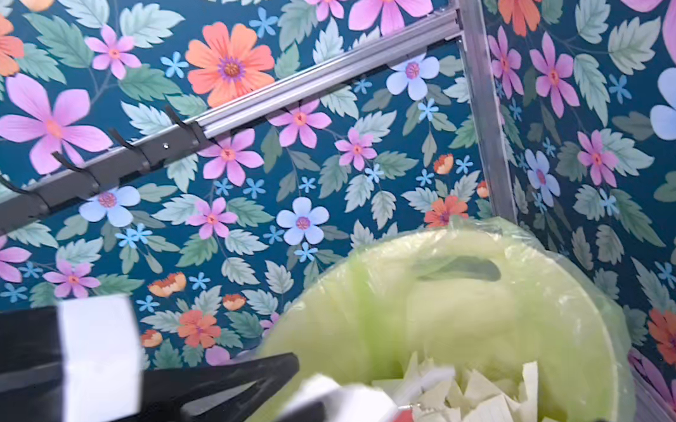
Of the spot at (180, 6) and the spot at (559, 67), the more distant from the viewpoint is the spot at (180, 6).
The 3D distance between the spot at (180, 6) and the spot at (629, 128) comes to 54.1 cm.
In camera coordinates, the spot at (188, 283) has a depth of 75.9 cm.
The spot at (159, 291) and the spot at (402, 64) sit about 53.6 cm from each other.
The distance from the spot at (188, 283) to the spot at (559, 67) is 64.5 cm.
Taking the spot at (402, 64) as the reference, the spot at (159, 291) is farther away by 13.0 cm.
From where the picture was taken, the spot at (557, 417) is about 32.9 cm away.
